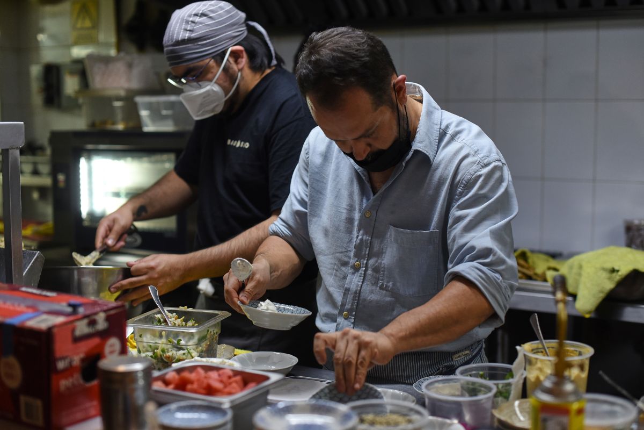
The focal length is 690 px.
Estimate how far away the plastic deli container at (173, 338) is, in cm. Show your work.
Edges: (134, 338), (230, 315)
Actual span ≈ 23.4 cm
Span in the image = √((230 - 134)² + (338 - 315)²) = 99 px
Distance from the camera = focal length · actual span / span in the image = 690 · 23.4 / 99 = 163.1 cm
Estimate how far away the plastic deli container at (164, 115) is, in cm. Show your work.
Edges: (140, 120), (193, 119)
Actual span ≈ 26.2 cm
Span in the image = √((193 - 140)² + (120 - 119)²) = 53 px
Distance from the camera = focal length · actual span / span in the image = 690 · 26.2 / 53 = 341.1 cm
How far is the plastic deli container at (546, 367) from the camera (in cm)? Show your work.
Edges: (523, 352), (594, 352)
Actual span ≈ 14.2 cm
Span in the image = 594 - 523 = 71 px
Distance from the camera = focal length · actual span / span in the image = 690 · 14.2 / 71 = 138.0 cm
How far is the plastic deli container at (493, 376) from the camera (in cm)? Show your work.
Edges: (455, 374), (524, 374)
Actual span ≈ 14.6 cm
Span in the image = 524 - 455 = 69 px
Distance from the camera = focal length · actual span / span in the image = 690 · 14.6 / 69 = 146.0 cm
